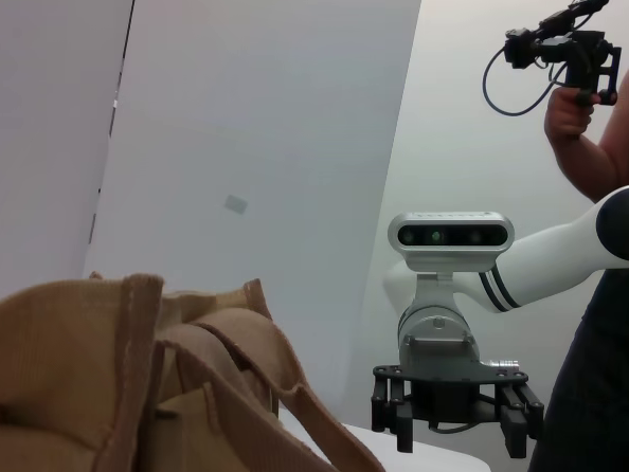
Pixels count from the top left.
What's the depth to the bag at pixel column 107, row 396?
~22.9cm.

distance camera the surface at column 78, row 269
~87.4cm.

Estimate the distance between the camera and the surface at column 194, row 120.
~86.6cm.

So how far away from us is the surface at column 53, row 341 in this picture?
~22.8cm.

